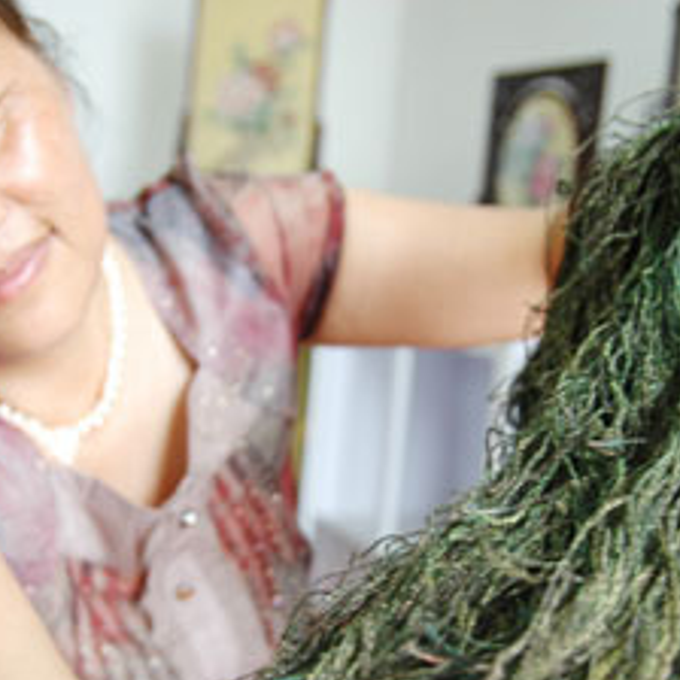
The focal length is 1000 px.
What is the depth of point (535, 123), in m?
1.799
